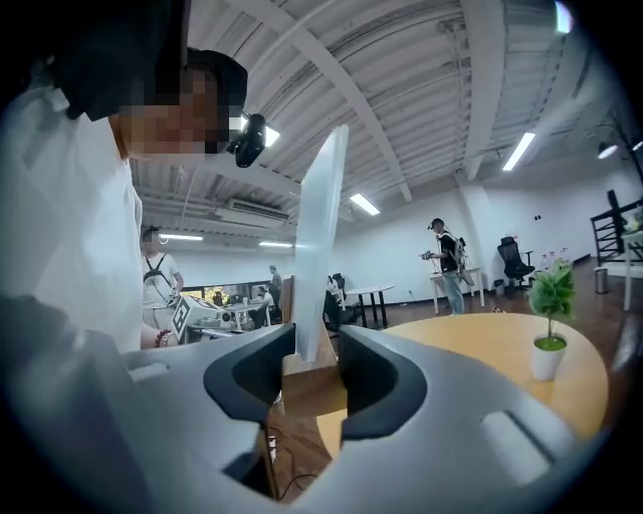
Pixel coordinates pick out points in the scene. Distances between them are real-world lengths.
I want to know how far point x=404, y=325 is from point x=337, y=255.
approximately 436 cm
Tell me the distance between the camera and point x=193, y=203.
approximately 251 cm
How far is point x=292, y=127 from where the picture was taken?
approximately 167 cm
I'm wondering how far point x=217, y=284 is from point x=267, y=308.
approximately 253 cm
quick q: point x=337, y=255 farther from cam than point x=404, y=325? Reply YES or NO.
YES
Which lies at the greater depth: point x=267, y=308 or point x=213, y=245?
point x=213, y=245
